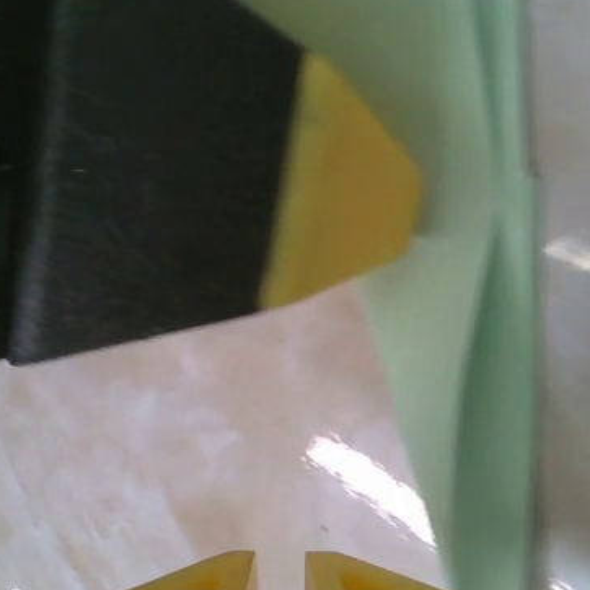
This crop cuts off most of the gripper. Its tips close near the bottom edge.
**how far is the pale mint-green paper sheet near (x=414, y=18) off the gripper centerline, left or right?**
right 0.026 m

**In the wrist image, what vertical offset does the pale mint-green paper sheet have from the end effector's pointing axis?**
up 0.075 m

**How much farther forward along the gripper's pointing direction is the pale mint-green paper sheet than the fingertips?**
0.068 m

